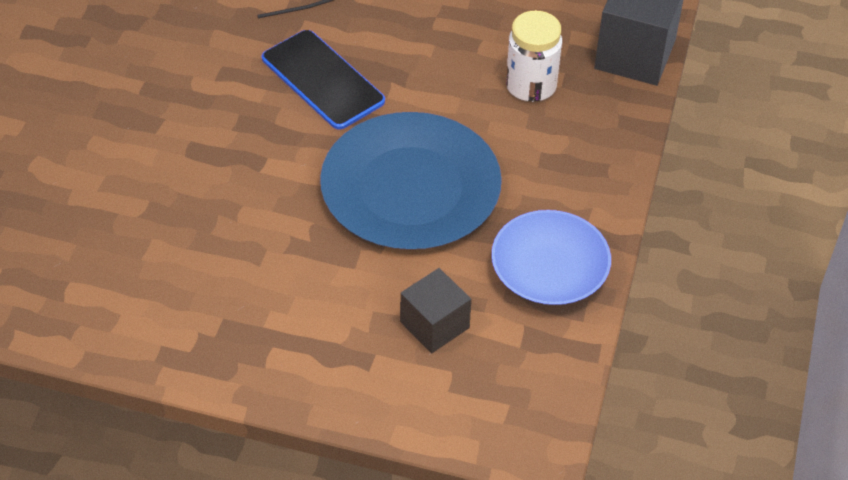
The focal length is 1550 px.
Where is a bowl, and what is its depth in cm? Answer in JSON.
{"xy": [551, 257], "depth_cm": 166.7}
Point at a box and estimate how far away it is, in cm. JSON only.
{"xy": [637, 38], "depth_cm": 178.9}
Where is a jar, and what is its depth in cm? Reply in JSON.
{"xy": [534, 56], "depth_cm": 175.3}
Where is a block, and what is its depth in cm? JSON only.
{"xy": [435, 310], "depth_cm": 156.2}
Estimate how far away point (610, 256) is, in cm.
164.0
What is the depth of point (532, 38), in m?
1.744
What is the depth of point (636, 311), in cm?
263.1
